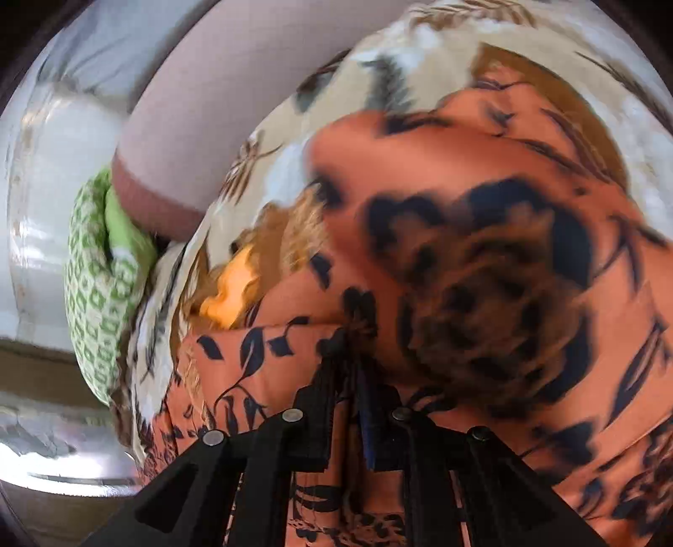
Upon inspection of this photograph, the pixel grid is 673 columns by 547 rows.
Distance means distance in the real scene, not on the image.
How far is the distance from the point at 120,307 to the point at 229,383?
0.37m

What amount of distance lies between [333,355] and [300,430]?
0.04 metres

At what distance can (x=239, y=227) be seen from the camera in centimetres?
21.2

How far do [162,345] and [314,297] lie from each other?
0.27 m

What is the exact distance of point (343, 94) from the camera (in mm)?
165

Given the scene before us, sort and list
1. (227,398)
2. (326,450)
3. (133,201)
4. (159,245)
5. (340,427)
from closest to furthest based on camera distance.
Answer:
(326,450), (340,427), (227,398), (133,201), (159,245)

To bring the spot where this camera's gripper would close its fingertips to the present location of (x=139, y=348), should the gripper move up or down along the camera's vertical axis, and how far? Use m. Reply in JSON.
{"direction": "down", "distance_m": 0.052}

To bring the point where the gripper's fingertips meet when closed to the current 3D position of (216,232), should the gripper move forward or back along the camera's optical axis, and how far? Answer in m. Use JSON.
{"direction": "forward", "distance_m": 0.113}

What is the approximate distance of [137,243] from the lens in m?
0.29

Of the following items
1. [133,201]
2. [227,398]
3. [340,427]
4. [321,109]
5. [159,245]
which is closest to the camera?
[340,427]

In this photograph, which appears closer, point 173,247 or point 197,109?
point 197,109

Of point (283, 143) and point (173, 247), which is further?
point (173, 247)

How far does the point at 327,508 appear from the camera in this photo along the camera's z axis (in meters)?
0.08

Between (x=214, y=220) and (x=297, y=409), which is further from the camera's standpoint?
(x=214, y=220)

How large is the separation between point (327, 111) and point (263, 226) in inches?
4.26

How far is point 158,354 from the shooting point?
0.933ft

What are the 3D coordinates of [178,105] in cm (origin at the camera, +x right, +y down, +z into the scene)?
(-22.8, -26.9, 23.8)

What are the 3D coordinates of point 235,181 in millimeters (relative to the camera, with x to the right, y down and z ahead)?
(-113, -123, 243)

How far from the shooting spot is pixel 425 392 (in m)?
0.10

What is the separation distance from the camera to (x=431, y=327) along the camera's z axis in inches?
3.76

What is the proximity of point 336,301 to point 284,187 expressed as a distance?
0.11 metres

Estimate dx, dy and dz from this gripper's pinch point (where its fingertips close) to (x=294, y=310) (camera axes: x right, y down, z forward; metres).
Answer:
(-0.024, -0.029, 0.001)

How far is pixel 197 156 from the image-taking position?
0.987 feet

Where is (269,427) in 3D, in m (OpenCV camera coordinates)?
(-0.022, 0.041, 0.071)

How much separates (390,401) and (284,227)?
13.2cm

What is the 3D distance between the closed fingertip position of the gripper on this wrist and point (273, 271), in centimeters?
7.4

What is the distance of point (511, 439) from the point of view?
2.89 inches
